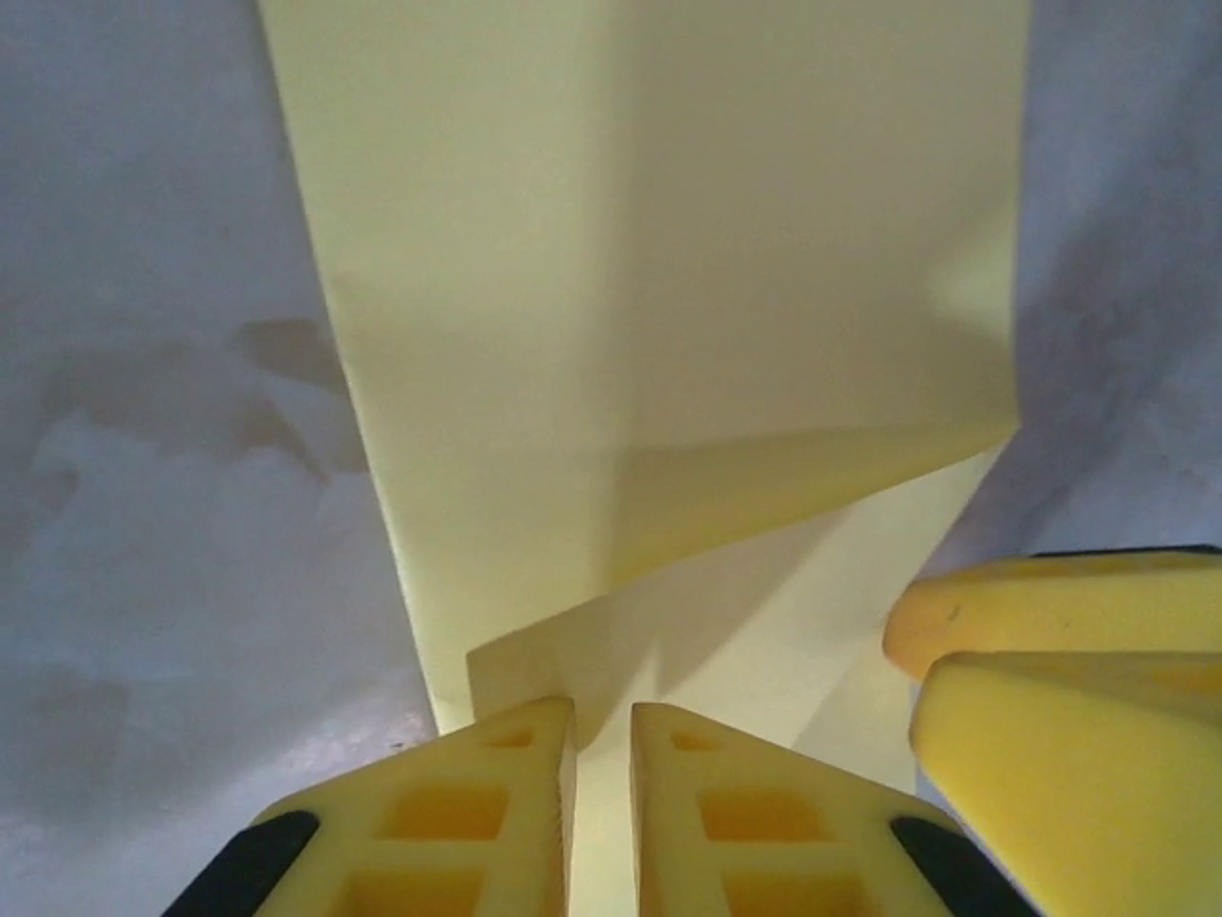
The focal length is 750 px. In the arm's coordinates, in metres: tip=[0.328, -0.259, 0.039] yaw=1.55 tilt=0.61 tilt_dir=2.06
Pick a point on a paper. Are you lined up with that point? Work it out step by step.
Paper: pixel (669, 258)
Where the gripper would land if lowered straight down: (523, 667)
Gap right in the image ~ 0.025 m
Gap up in the image ~ 0.061 m
Image right, in the arm's axes = (cos(yaw), sin(yaw)) = (cos(1.55), sin(1.55)) = (0.021, 1.000)
Image up, in the arm's axes = (-sin(yaw), cos(yaw)) = (-1.000, 0.021)
Move = gap right * image right + gap up * image up = 0.025 * (0.021, 1.000) + 0.061 * (-1.000, 0.021) = (-0.060, 0.026) m
New position = tip + move = (0.328, -0.259) + (-0.060, 0.026) = (0.268, -0.233) m
Distance to move = sqrt((-0.060)**2 + 0.026**2) = 0.065 m
Lined up (within 0.02 m)? 0.065 >= 0.02, so no
